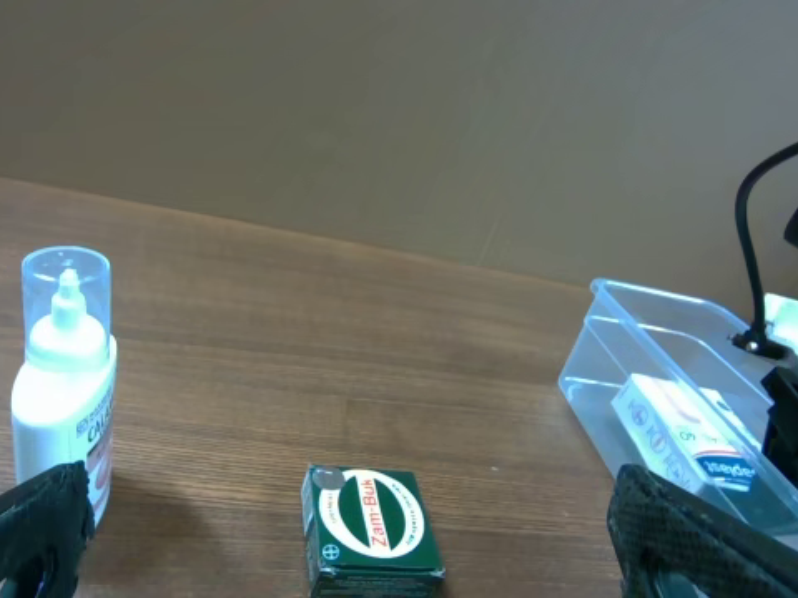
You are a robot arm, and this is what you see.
offset to the small green Zam-Buk box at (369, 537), gripper frame:
right by 0.8 cm; down by 14.3 cm; forward by 11.0 cm
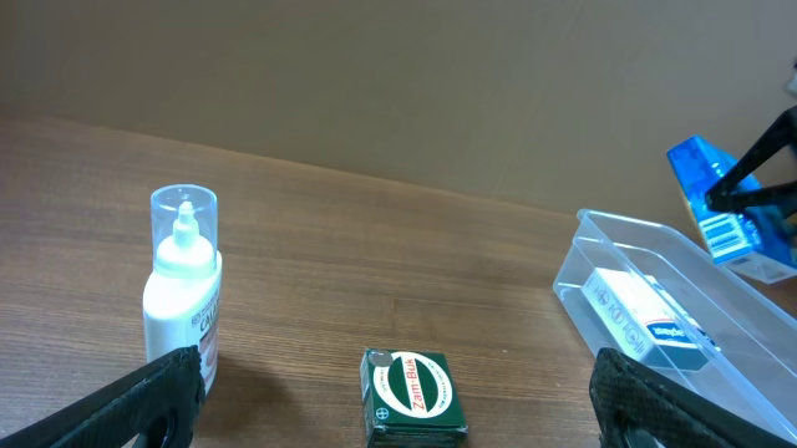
offset to the small green Zam-Buk box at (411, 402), gripper frame:
right by 0.8 cm; down by 14.2 cm; forward by 11.0 cm
